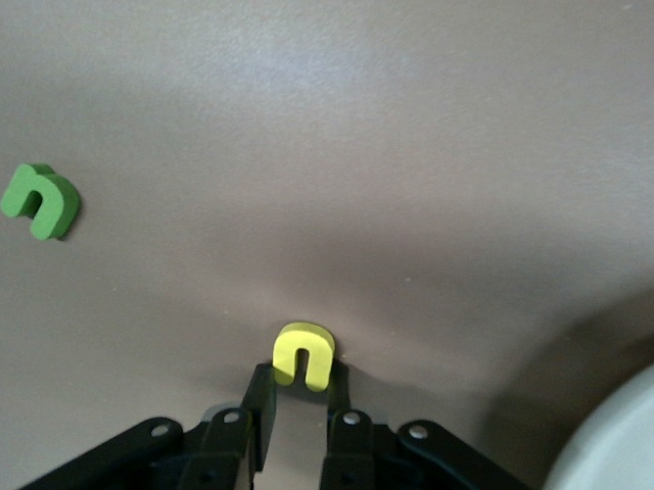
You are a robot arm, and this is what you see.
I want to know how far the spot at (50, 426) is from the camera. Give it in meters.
About 0.183 meters.
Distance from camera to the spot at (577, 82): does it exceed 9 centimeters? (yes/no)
Yes.
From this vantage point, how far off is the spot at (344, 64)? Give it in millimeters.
Roughly 135 millimeters.
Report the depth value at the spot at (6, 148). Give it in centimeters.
Somewhere near 15.6 centimeters.
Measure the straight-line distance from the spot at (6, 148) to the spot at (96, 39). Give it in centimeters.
Straight line: 5.9 centimeters.
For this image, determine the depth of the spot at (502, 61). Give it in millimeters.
Depth: 129 millimeters.
